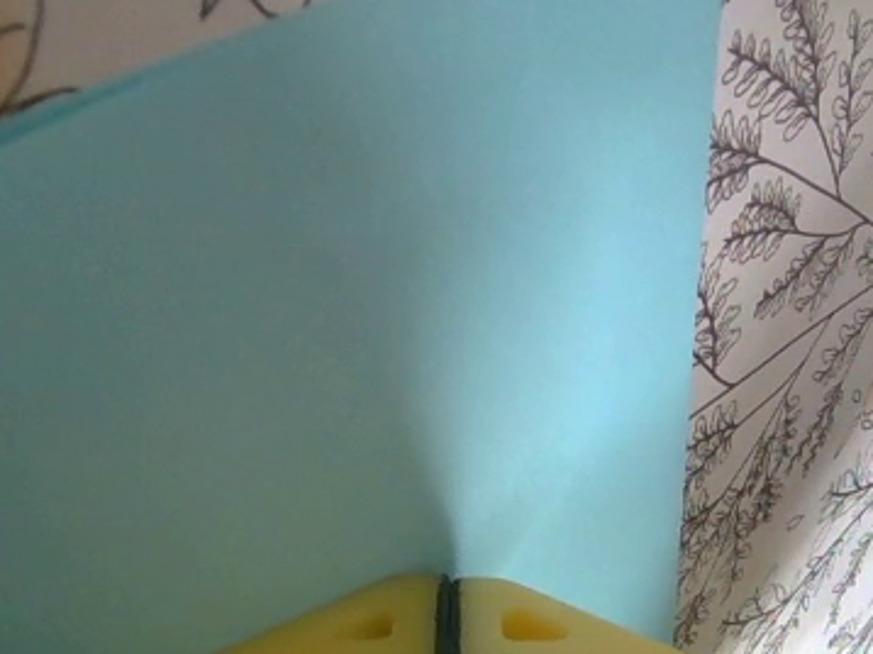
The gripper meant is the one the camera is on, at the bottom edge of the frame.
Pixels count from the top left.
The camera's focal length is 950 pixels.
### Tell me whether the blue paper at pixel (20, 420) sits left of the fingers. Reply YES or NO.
YES

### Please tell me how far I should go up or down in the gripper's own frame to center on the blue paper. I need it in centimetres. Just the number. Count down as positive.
-3.9

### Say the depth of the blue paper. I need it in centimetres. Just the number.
5.6

